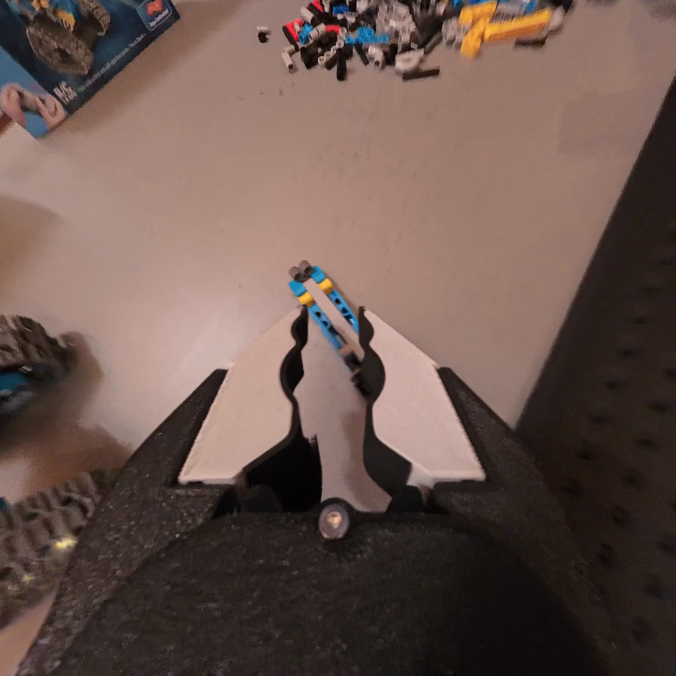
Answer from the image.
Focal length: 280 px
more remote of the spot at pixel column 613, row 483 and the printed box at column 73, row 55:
printed box at column 73, row 55
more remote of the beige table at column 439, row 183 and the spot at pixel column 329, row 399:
beige table at column 439, row 183
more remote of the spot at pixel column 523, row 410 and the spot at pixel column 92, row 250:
spot at pixel column 92, row 250
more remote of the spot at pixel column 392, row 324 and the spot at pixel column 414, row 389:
spot at pixel column 392, row 324
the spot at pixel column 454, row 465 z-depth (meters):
0.07
